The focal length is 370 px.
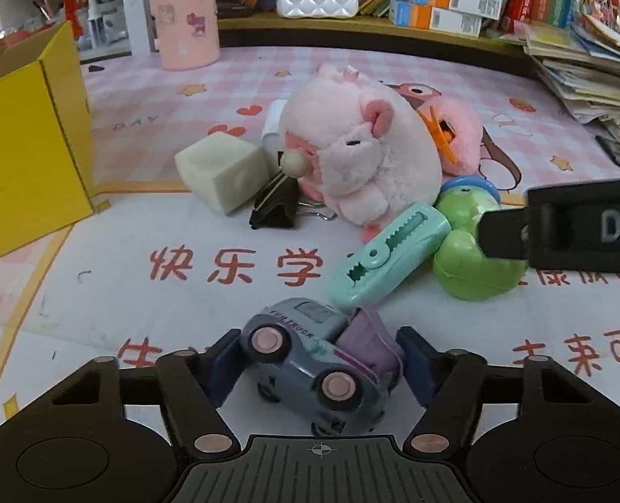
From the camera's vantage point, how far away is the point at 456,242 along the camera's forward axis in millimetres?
163

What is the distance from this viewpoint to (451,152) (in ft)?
0.78

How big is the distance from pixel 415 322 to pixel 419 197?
0.07m

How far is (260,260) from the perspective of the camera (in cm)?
20.4

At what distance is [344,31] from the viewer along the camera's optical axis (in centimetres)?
49.6

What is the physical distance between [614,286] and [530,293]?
0.08m

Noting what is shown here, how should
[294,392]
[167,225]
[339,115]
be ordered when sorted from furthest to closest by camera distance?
[167,225]
[339,115]
[294,392]

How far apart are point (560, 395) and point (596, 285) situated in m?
0.17

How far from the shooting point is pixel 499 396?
83 mm

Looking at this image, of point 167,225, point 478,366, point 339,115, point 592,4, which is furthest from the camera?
point 592,4

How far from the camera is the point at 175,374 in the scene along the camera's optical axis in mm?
86

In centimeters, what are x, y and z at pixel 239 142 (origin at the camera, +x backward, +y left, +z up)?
(-22.8, 4.5, 7.0)

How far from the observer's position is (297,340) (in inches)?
4.68

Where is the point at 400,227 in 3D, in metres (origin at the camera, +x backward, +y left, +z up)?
(-0.179, -0.045, 0.012)

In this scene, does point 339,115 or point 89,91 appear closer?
point 339,115

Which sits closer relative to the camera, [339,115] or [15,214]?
[339,115]

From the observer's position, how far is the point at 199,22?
38.9 centimetres

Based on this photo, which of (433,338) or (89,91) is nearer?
(433,338)

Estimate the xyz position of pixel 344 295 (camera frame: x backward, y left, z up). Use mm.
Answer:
(-170, -16, -20)

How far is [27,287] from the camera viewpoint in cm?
18.5

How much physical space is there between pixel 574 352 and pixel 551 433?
0.473 feet

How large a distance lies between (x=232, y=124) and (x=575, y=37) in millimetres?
481

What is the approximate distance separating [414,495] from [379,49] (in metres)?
0.59
